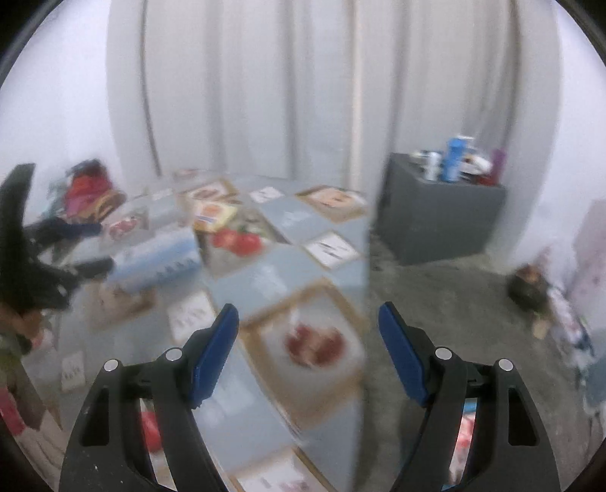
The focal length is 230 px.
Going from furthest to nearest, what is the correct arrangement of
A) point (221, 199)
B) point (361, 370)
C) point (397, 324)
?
point (221, 199) → point (361, 370) → point (397, 324)

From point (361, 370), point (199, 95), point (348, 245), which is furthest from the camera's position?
point (199, 95)

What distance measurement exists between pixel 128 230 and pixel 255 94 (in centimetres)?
88.2

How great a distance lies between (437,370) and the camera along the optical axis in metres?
0.06

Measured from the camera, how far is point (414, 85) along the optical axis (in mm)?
748

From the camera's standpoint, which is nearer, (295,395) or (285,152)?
(295,395)

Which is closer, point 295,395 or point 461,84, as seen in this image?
point 295,395

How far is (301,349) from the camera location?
0.21 m

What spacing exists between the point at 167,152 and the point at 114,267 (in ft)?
3.87

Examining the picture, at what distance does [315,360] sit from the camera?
0.20 metres

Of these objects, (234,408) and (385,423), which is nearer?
(234,408)

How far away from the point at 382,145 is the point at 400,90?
0.27 metres

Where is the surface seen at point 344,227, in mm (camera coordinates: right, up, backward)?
(66, 29, -369)

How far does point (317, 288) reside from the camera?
275mm

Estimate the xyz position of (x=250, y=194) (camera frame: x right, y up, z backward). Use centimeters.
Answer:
(-10.8, 10.5, -46.5)

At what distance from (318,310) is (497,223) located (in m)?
1.17

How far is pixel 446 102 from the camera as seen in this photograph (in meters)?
0.78

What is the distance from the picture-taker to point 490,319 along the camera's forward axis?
67.4 centimetres

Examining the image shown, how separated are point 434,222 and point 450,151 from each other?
0.28 m

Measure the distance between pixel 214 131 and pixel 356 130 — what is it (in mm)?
715

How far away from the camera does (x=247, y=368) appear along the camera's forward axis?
0.20m

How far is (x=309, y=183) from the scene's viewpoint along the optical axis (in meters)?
0.49

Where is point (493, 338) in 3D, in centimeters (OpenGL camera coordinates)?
(71.0, -34.5, -60.6)
